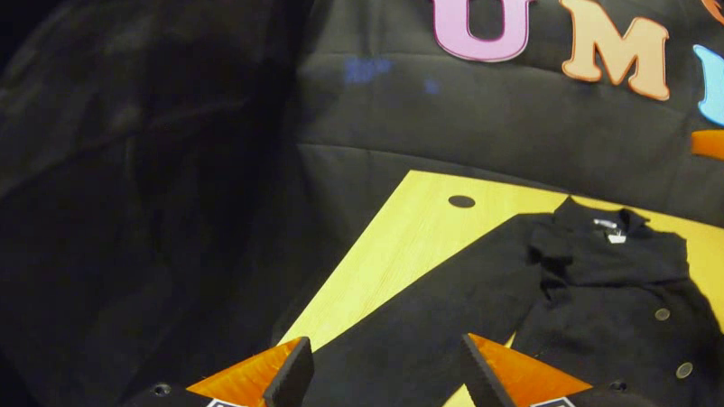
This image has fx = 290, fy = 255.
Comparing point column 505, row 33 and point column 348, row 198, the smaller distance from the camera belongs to point column 505, row 33.
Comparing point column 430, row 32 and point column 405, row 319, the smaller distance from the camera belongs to point column 405, row 319.
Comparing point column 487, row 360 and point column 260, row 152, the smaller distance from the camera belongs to point column 487, row 360.
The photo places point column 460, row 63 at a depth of 67.5 centimeters.
